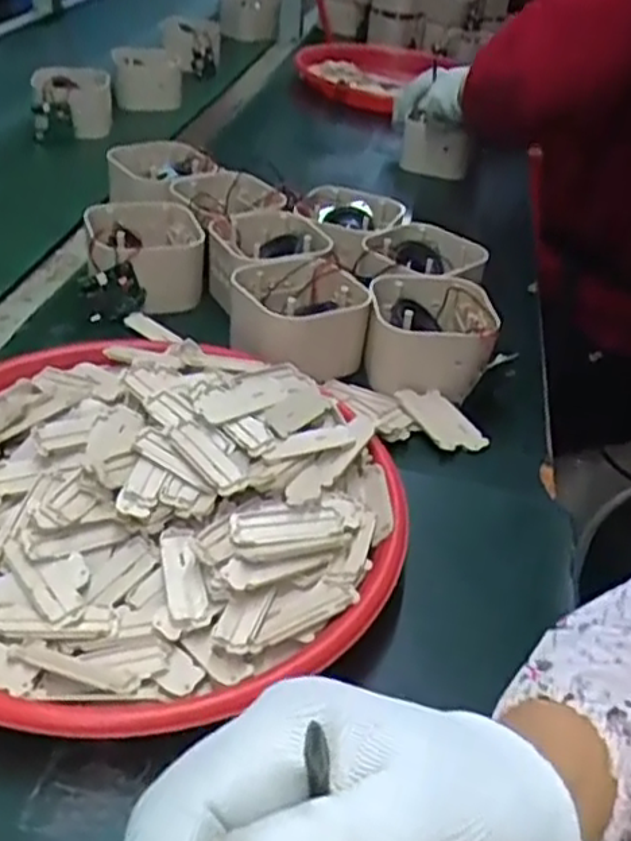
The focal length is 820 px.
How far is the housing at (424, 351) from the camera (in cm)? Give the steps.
Edges: (366, 339), (497, 339)
Actual size ≈ 9.8 cm
Apparent size = 497 − 366 = 131 px
Distance = focal length × actual size / apparent size = 820 × 9.8 / 131 = 61.3 cm
